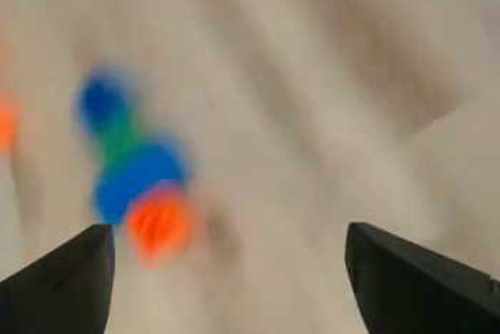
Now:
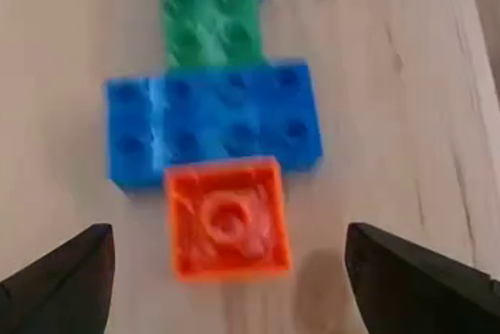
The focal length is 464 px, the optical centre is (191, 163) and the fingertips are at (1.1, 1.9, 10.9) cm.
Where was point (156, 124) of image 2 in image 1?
[112, 190]
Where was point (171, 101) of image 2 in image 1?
[113, 177]
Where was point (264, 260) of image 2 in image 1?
[189, 227]
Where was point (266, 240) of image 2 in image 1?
[185, 219]
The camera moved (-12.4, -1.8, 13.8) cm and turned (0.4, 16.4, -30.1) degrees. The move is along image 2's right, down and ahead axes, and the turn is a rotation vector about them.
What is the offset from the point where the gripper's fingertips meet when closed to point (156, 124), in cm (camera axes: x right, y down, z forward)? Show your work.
In image 1: (112, 190)
Lens distortion: small
With the camera's turn undone = (112, 190) rotated by (-0.4, -16.4, 30.1) degrees = (-34, 112)
Disparity in x = -34 - 156 = -190 px
Pixels from centre = -34 - 191 = -225 px
Depth = (focal length * move right - pixels from centre * move ahead) / disparity = (464 * (-12.4) - (-225) * 13.8) / (-190) = (-5753.6 - (-3105)) / (-190) = -2648.6 / (-190) = 13.9 cm
Right of the camera = (x - centre x) * depth / focal length = (156 - 191) * 13.9 / 464 = -1.0 cm
Down from the camera = (y - centre y) * depth / focal length = (124 - 163) * 13.9 / 464 = -1.2 cm
From the fingertips = (right, down, depth) - fingertips = (-1.0, -1.2, 13.9) - (1.1, 1.9, 10.9) = (-2.1, -3.1, 3.0) cm
Would closing now pinch that exact spot? no
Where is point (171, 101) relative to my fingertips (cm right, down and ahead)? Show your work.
In image 1: (113, 177)
Lens distortion: small
With the camera's turn undone = (113, 177) rotated by (-0.4, -16.4, 30.1) degrees = (-25, 100)
Disparity in x = -25 - 171 = -196 px
Pixels from centre = -25 - 191 = -216 px
Depth = (focal length * move right - pixels from centre * move ahead) / disparity = (464 * (-12.4) - (-216) * 13.8) / (-196) = (-5753.6 - (-2980.8)) / (-196) = -2772.8 / (-196) = 14.1 cm
Right of the camera = (x - centre x) * depth / focal length = (171 - 191) * 14.1 / 464 = -0.6 cm
Down from the camera = (y - centre y) * depth / focal length = (101 - 163) * 14.1 / 464 = -1.9 cm
From the fingertips = (right, down, depth) - fingertips = (-0.6, -1.9, 14.1) - (1.1, 1.9, 10.9) = (-1.7, -3.8, 3.2) cm
Would closing now pinch that exact spot? no
